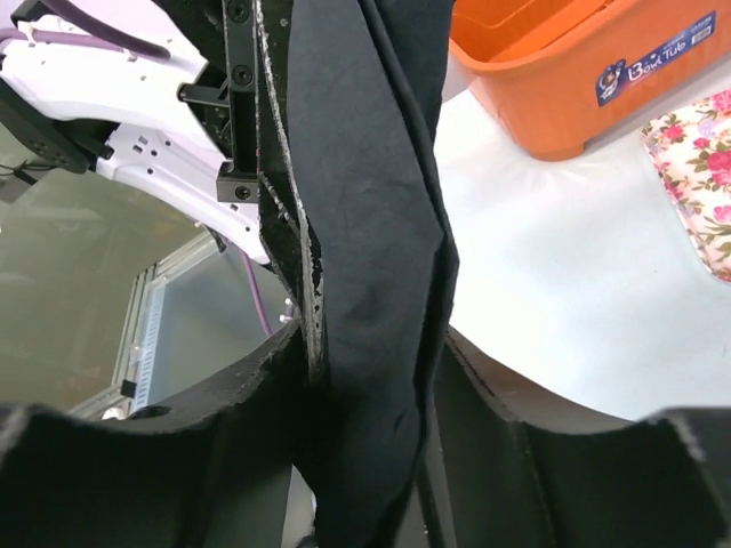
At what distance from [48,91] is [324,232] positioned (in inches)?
13.66

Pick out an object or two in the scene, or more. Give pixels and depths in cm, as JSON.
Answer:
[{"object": "black roll", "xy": [371, 206], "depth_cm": 8.8}]

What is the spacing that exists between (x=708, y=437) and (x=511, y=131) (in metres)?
0.551

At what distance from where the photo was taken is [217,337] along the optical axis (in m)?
0.741

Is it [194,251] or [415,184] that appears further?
[194,251]

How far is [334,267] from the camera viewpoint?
96 millimetres

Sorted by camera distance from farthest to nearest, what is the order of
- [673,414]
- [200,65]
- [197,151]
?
[197,151] > [200,65] > [673,414]

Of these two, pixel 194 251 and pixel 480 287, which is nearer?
pixel 480 287

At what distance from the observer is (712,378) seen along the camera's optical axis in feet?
1.166

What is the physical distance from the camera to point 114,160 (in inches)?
16.12

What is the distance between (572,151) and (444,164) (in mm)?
183

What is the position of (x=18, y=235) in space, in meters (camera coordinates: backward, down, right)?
(-1.218, -0.113, -0.971)

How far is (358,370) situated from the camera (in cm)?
10.0

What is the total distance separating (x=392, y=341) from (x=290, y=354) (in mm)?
36

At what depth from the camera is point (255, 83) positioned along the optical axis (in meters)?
0.143

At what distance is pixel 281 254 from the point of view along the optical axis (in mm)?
150

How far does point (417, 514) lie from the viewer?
430 mm

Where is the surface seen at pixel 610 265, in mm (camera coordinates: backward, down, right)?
(-445, -11, 241)
